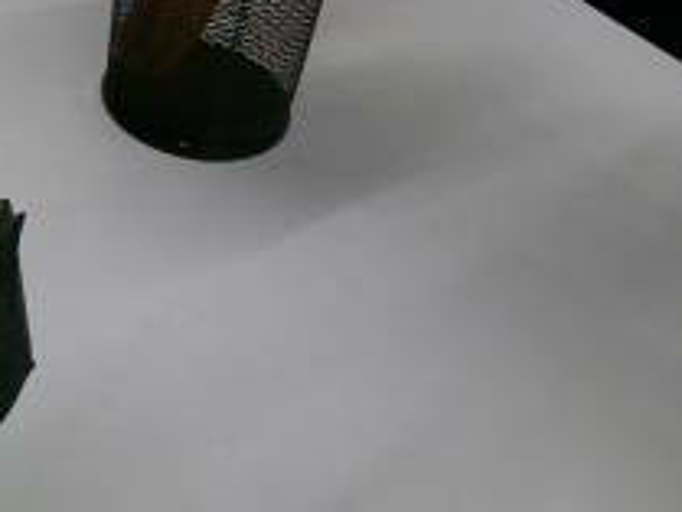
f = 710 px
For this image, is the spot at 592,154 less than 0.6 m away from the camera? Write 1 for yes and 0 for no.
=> 1
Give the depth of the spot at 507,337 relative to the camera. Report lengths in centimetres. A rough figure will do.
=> 27 cm from the camera.
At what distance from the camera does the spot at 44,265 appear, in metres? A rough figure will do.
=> 0.23 m from the camera.
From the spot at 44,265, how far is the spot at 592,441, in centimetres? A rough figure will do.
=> Roughly 19 cm.
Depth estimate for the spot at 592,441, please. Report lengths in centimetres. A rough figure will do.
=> About 25 cm.
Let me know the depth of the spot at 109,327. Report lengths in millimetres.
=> The depth is 219 mm.
